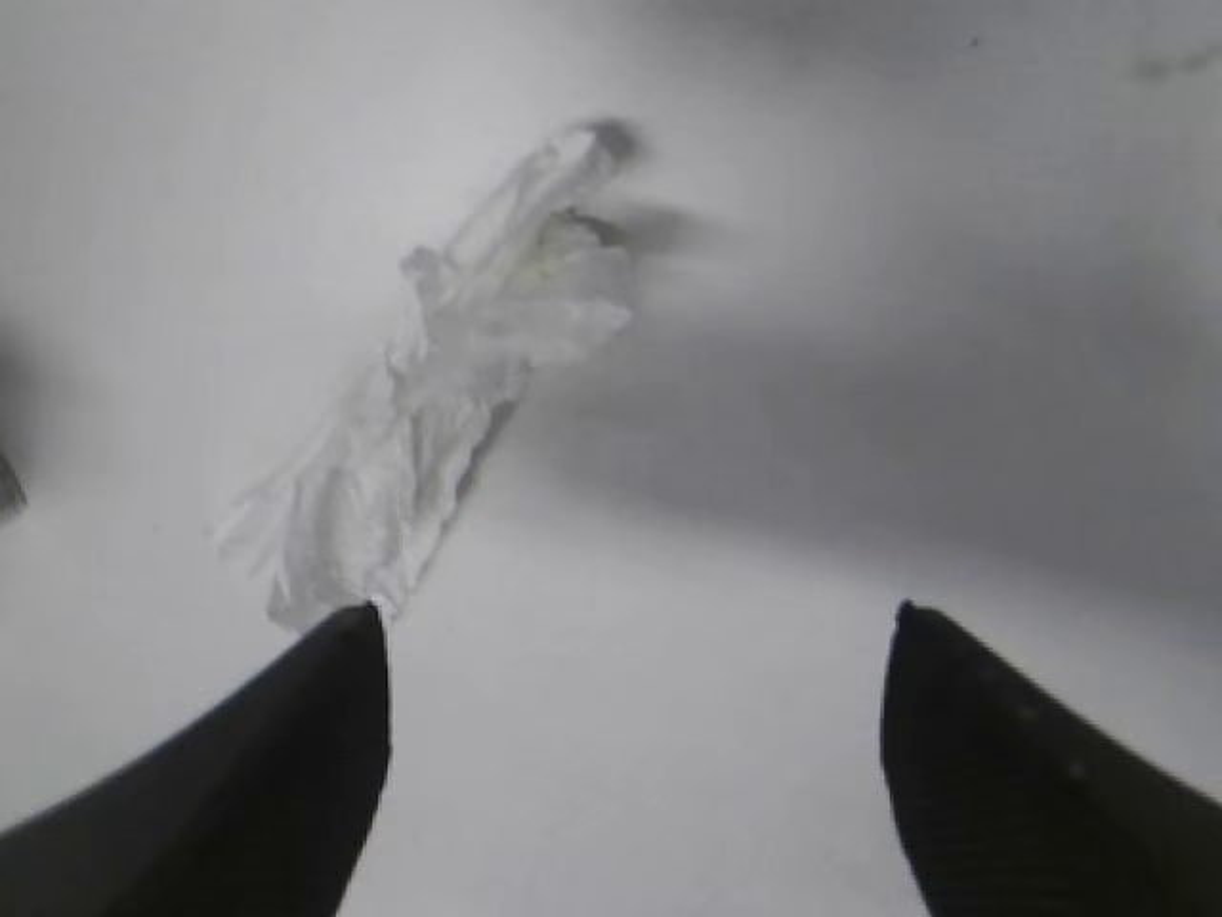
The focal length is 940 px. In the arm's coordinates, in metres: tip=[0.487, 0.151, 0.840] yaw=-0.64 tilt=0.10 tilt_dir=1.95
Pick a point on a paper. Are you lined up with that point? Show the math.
Paper: pixel (527, 287)
Where the gripper would land: (650, 512)
Offset right in the picture ≈ -0.021 m
Offset up in the picture ≈ 0.042 m
Picture right, in the arm's axes = (cos(yaw), sin(yaw)) = (cos(-0.64), sin(-0.64)) = (0.802, -0.597)
Picture up, in the arm's axes = (-sin(yaw), cos(yaw)) = (0.597, 0.802)
Move = offset right × picture right + offset up × picture up = -0.021 × (0.802, -0.597) + 0.042 × (0.597, 0.802) = (0.008, 0.046) m
Target = tip + move = (0.487, 0.151) + (0.008, 0.046) = (0.495, 0.197) m
Length of the move = √(0.008² + 0.046²) = 0.047 m
Lined up (within 0.02 m)? 0.047 ≥ 0.02, so no
